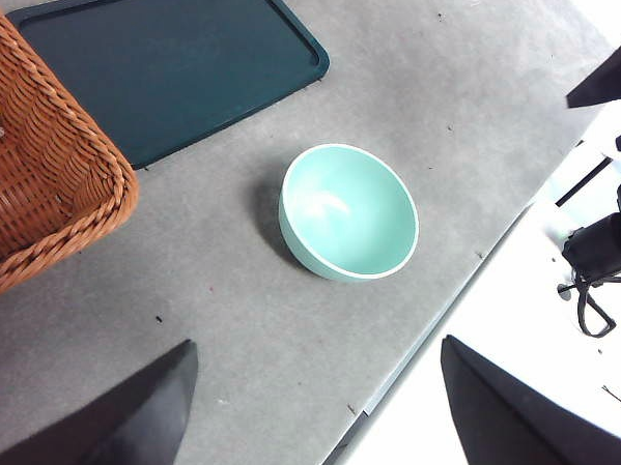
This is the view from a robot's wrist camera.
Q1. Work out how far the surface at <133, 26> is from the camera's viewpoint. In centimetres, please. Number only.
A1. 42.8

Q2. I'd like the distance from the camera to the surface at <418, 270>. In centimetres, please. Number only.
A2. 44.5

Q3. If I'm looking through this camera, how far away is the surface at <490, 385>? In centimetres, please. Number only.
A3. 9.2

